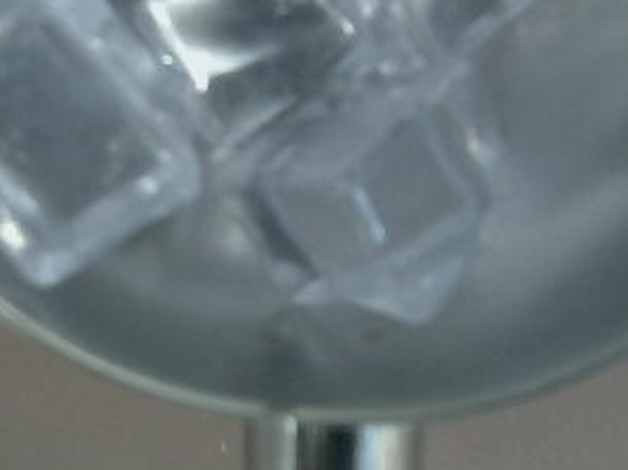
**Find the distance between the spot at x=193, y=270 and the camera. Round it. Answer in a sentence.**
It's roughly 5 in from the lens.

**Is the separation between the spot at x=550, y=220 and the camera under 3.6 in? (Y/N)**
N.

**The spot at x=226, y=181 closer than 2.6 in to the lens? (Y/N)**
N.

**From the camera, how far is the spot at x=363, y=249? Round it. Tell me briefly.**
Roughly 5 in from the viewpoint.

**Which is farther away in this picture, the spot at x=52, y=456 or the spot at x=349, y=369? Answer in a sentence.**
It's the spot at x=52, y=456.

**please estimate depth for the spot at x=115, y=315
Round it. Answer in a sentence.**
The depth is 5 in.

**What is the Euclidean distance between the spot at x=550, y=220 and the spot at x=226, y=181? Round it. Tell me briefly.**
About 2 in, straight-line.

